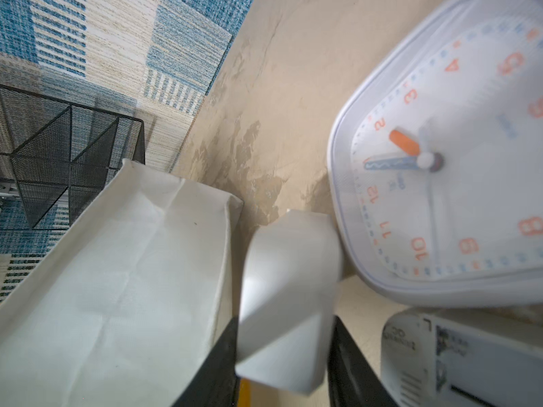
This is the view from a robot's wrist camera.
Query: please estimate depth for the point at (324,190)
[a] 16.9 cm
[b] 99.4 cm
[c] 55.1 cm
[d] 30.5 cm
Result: a
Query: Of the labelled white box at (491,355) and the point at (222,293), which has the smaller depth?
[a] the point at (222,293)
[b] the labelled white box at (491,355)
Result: b
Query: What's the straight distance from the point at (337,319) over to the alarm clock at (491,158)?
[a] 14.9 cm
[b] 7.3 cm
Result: b
